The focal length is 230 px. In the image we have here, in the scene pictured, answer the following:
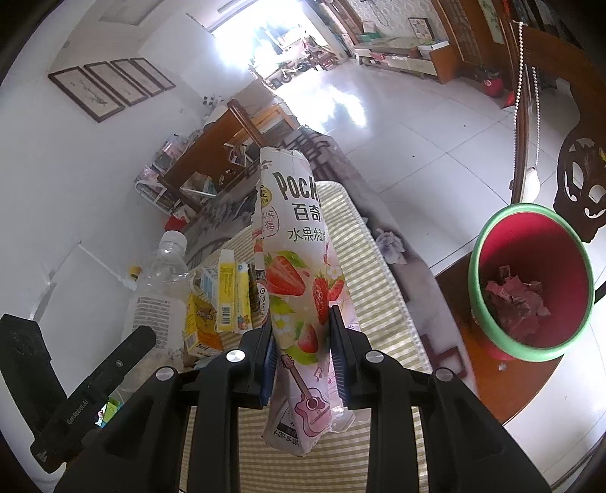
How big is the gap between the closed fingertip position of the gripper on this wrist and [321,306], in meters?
0.033

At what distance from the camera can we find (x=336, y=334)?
91 mm

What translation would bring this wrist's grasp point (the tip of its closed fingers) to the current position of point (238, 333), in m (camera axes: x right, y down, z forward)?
(-0.102, 0.086, 0.215)

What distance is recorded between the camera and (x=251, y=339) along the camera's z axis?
8.9 centimetres

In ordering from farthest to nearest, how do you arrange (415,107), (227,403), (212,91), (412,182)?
(212,91) > (415,107) > (412,182) > (227,403)

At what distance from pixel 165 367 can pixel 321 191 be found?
40.2 centimetres

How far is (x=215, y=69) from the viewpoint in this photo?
2.442 metres

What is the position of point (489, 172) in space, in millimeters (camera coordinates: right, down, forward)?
(1042, -464, 931)

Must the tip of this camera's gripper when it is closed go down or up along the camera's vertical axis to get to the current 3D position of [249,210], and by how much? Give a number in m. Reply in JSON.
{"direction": "up", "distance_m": 0.147}

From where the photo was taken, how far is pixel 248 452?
0.241 meters

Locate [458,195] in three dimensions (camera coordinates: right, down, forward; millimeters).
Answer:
(820, -315, 1005)

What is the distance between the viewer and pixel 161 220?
1.125 m

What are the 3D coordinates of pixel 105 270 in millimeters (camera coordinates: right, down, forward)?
(-793, 62, 685)

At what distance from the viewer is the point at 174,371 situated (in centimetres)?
6.4

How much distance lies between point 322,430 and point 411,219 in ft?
3.944

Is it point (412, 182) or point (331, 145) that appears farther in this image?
point (412, 182)

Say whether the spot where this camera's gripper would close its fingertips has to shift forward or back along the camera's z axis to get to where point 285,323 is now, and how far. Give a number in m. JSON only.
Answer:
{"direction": "back", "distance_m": 0.036}

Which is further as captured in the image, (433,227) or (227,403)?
(433,227)

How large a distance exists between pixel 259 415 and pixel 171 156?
165.5 centimetres

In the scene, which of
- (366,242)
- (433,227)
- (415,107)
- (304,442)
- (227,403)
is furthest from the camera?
(415,107)

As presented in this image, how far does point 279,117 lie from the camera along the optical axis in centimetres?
177.1

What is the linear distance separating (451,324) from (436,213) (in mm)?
1023

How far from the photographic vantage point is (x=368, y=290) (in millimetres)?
278

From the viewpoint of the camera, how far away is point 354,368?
0.071 meters

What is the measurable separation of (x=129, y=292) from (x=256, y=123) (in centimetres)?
169.2

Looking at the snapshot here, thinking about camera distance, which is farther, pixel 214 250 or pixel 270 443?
pixel 214 250

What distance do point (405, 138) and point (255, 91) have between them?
2.390 meters
